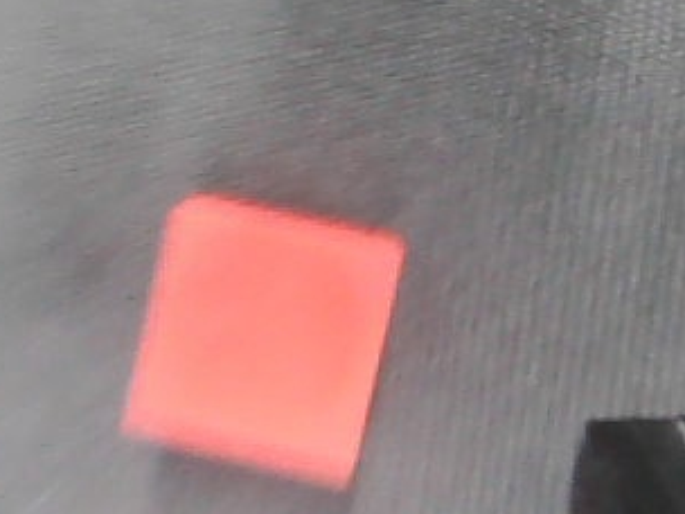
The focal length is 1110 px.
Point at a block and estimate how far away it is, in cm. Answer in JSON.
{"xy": [262, 339], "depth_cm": 16.1}
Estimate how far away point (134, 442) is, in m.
0.190
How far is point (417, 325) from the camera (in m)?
0.186
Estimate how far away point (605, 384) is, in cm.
18.4
